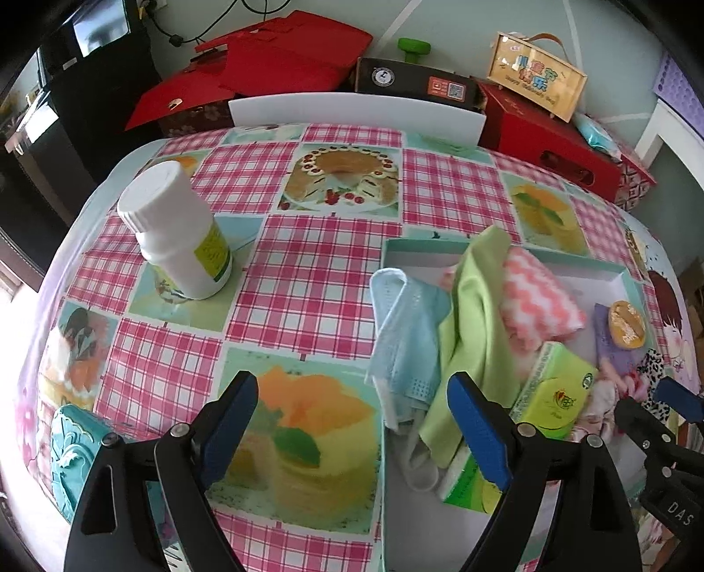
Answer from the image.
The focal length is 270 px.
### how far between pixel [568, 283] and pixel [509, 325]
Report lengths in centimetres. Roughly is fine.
13

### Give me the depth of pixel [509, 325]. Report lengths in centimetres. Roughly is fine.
14

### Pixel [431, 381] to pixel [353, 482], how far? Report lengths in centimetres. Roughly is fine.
8

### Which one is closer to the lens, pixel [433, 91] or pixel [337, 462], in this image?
pixel [337, 462]

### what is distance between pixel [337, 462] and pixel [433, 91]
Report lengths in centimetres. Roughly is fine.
44

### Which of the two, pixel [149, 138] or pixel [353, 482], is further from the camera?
pixel [149, 138]

